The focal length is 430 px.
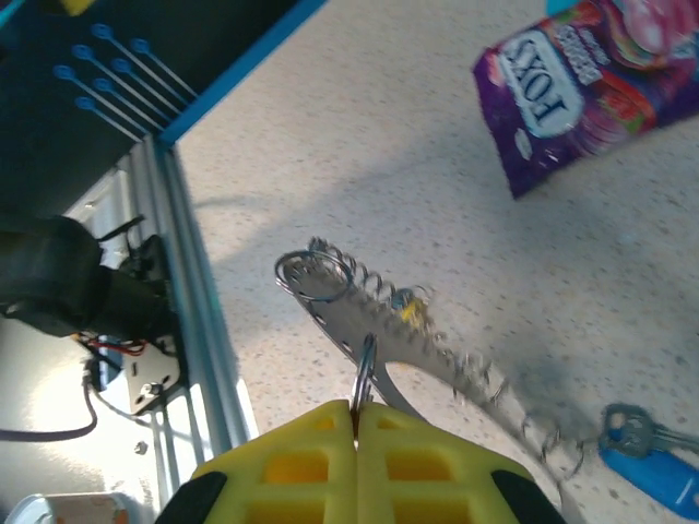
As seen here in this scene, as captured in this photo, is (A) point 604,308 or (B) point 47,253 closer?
(A) point 604,308

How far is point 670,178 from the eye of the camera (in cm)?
25.0

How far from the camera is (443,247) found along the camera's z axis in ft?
1.01

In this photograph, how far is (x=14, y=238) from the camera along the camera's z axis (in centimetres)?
33.0

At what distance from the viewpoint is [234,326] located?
0.38 meters

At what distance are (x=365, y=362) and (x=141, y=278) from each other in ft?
1.42

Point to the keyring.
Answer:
(365,368)

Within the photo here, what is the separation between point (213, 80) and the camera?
2.015ft

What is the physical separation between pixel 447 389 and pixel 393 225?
0.436 ft

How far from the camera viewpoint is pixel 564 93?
0.27 meters

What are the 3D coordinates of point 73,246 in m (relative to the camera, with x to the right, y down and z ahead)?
(-0.226, -0.016, 0.345)

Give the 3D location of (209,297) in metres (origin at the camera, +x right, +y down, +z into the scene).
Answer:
(-0.141, 0.031, 0.426)

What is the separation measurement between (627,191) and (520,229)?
0.07m

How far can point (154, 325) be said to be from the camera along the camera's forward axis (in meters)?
0.42

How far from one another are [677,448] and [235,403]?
11.69 inches

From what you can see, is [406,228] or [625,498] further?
[406,228]

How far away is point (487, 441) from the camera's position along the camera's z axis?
24.3 centimetres

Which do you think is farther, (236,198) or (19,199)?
(19,199)
